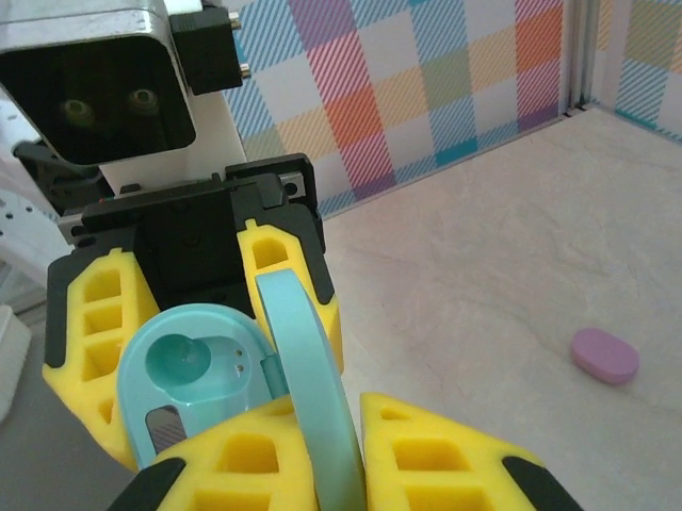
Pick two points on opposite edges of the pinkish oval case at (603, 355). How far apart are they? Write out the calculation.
Physical size ≈ 4.8 cm
Edge pixels: (593, 378), (613, 335)
Size in pixels = √((613 − 593)² + (378 − 335)²) = 47 px
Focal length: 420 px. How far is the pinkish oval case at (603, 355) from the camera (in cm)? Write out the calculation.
Distance from the camera = focal length × physical size / size in pixels = 420 × 4.8 / 47 = 42.9 cm
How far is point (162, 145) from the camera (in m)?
0.13
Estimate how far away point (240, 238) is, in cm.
13.5
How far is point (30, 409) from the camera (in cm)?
62.3
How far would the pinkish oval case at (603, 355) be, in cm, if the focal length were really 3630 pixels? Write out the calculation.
Distance from the camera = focal length × physical size / size in pixels = 3630 × 4.8 / 47 = 370.7 cm
